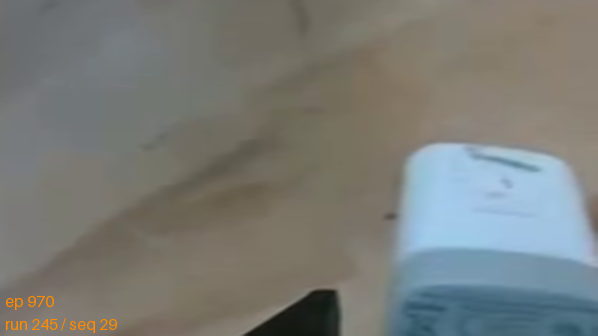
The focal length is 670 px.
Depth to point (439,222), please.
9.0 centimetres.
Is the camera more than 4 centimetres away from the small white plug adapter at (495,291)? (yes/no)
Yes.
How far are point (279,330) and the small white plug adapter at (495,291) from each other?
2.9 centimetres.
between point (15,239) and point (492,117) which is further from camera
Point (15,239).
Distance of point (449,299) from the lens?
8.7 centimetres.
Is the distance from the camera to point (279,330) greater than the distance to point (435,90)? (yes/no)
No.
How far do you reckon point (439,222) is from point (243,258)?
5.9 centimetres.
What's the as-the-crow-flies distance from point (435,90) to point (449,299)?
4.1 centimetres.
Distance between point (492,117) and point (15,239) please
9.7 centimetres.
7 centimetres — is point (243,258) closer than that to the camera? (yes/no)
No.
